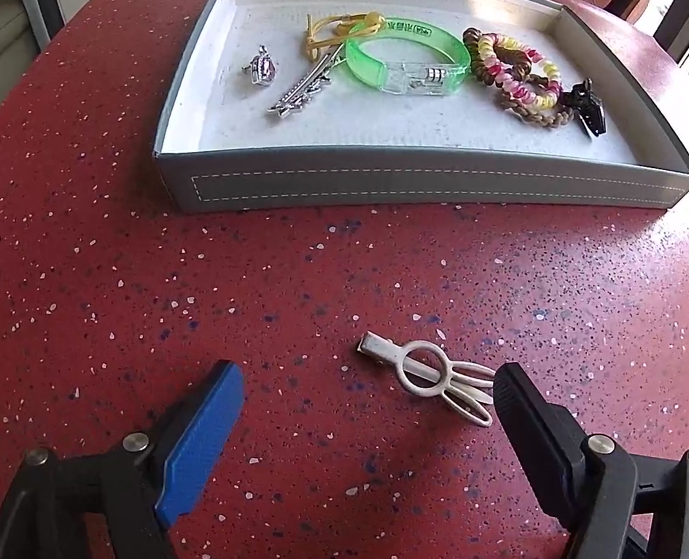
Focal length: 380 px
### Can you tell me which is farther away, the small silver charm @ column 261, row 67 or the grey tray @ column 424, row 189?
The small silver charm is more distant.

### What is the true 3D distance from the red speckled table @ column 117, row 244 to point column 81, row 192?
~0.044 m

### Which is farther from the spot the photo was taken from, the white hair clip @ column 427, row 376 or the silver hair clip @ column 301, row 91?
The silver hair clip, it's more distant.

